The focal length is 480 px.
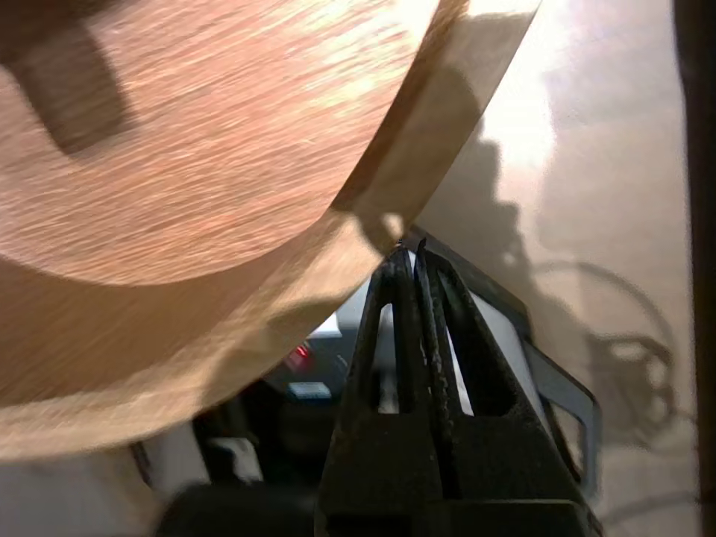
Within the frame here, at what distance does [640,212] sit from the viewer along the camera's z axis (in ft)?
2.032

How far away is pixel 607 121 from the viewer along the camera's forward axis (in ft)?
1.951

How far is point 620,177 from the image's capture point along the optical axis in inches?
24.14

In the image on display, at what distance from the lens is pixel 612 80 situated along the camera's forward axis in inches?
22.72

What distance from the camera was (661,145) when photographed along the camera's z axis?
0.587 metres

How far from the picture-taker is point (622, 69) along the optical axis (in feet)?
1.876

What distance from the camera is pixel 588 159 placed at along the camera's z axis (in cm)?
61.6

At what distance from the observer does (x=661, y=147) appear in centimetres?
58.8
